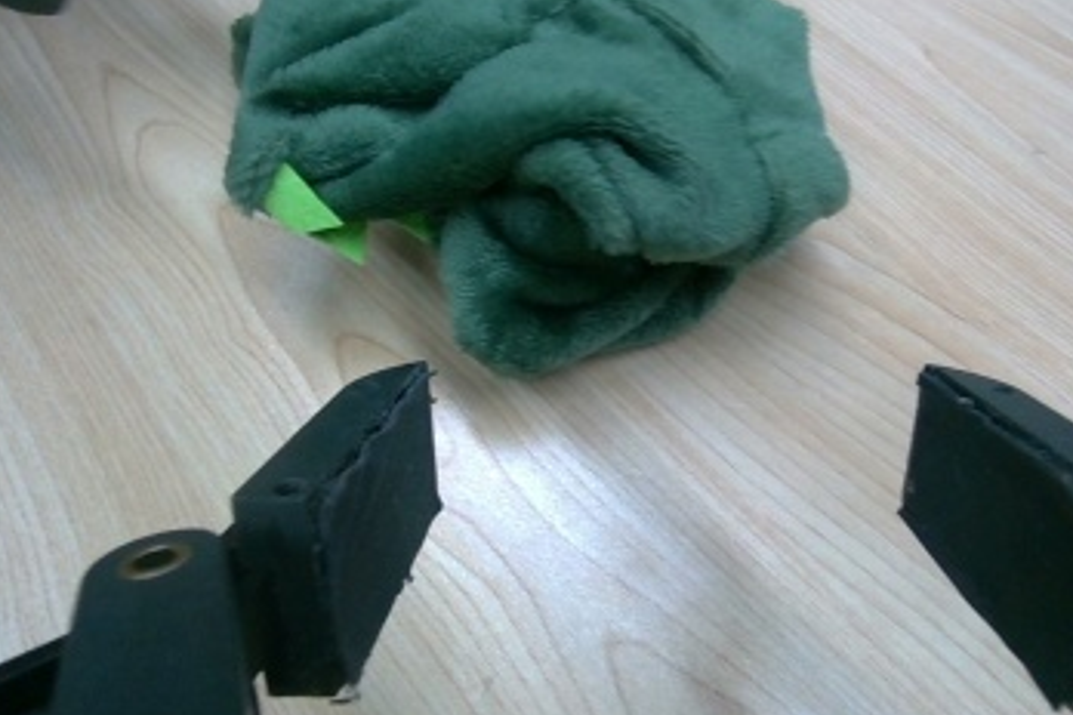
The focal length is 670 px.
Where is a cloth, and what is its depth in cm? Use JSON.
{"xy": [531, 146], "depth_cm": 12.4}
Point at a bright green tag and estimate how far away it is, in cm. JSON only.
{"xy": [300, 201], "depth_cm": 13.5}
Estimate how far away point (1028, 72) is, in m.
0.248
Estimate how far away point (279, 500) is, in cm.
6.3
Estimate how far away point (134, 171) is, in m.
0.188
